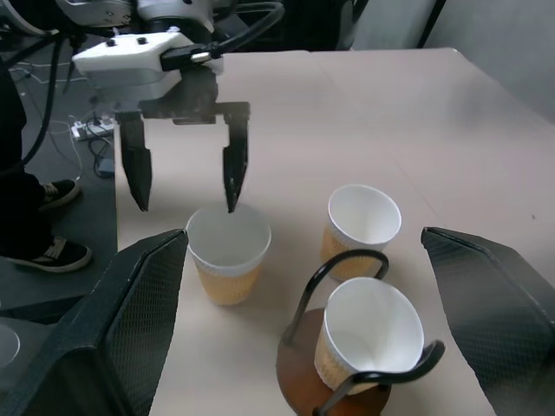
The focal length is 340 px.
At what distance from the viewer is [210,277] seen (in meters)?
0.290

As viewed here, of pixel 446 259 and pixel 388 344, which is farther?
pixel 388 344

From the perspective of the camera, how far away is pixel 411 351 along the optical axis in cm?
24.8

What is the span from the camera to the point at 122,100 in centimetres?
18.6

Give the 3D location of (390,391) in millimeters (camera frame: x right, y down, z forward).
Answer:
(105, 163, 300)

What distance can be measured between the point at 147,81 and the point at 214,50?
0.039m

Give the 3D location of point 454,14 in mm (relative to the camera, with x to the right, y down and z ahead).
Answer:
(502, -534, 931)

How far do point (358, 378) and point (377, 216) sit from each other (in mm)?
183

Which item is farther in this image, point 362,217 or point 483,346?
point 362,217

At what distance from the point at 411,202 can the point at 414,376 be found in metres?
0.307

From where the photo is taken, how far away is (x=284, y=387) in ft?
0.962

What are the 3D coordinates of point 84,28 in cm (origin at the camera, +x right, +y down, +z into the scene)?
(-14.7, -14.1, 26.4)

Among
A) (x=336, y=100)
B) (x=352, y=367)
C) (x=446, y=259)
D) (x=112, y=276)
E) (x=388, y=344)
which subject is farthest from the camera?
(x=336, y=100)

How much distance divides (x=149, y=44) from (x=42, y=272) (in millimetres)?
1188

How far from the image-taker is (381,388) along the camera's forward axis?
294 millimetres

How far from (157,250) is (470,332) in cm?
7.6

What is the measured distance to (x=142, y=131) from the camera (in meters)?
0.257

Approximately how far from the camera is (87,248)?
1.135m

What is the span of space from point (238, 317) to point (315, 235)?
134 millimetres

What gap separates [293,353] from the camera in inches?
12.32

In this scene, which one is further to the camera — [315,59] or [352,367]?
[315,59]

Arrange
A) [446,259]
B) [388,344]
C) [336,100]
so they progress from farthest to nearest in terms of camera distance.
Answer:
[336,100] > [388,344] > [446,259]

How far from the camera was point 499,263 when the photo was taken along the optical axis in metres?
0.072
